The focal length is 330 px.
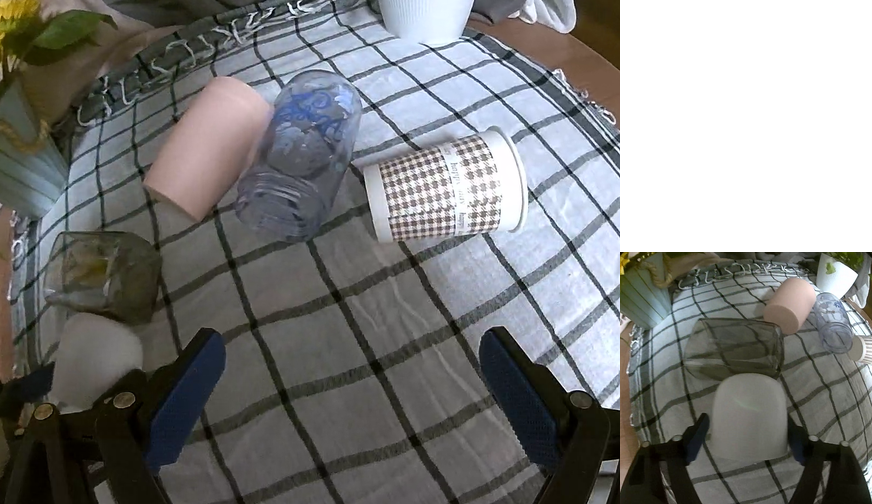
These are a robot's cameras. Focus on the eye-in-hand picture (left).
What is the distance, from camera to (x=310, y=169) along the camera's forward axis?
7.65 inches

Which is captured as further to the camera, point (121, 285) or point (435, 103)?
point (435, 103)

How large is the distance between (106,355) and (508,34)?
0.576 meters

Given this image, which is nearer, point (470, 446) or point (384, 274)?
point (470, 446)

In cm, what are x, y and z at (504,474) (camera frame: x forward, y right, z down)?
(13.9, 11.1, 13.7)

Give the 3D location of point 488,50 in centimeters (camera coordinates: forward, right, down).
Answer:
(30.3, 21.1, -24.9)

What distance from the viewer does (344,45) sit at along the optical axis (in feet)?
1.138

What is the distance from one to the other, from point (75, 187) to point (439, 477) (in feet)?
1.519

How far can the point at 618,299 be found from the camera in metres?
0.161

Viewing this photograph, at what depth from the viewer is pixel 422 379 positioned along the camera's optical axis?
179mm

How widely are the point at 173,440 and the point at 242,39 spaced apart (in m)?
0.467

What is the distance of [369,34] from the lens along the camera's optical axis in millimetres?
354

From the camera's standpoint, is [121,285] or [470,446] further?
[121,285]

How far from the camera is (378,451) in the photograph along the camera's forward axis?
6.51 inches

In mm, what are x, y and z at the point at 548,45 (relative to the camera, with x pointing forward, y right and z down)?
(310, 335, -300)

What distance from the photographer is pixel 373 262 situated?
0.219 meters

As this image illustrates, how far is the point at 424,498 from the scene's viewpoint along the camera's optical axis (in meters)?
0.145

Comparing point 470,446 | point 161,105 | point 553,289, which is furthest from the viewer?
point 161,105

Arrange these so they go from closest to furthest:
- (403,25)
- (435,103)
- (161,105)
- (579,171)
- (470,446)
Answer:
(470,446) < (579,171) < (435,103) < (403,25) < (161,105)

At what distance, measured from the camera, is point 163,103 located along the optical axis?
36.4cm

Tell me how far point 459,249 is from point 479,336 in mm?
62

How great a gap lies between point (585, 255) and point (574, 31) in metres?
0.442

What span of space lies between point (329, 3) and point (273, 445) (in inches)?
20.71
